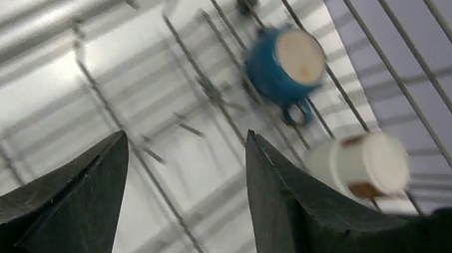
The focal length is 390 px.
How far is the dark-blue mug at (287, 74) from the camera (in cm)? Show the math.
True size: about 8.1 cm
Endpoints: (244, 62), (319, 83)
Apparent size = sqrt((319 - 244)^2 + (83 - 62)^2) = 78 px
Depth = focal length * true size / apparent size = 390 * 8.1 / 78 = 40.5 cm
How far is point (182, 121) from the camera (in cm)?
46.2
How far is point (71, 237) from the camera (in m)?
0.087
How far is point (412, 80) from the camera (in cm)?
47.1
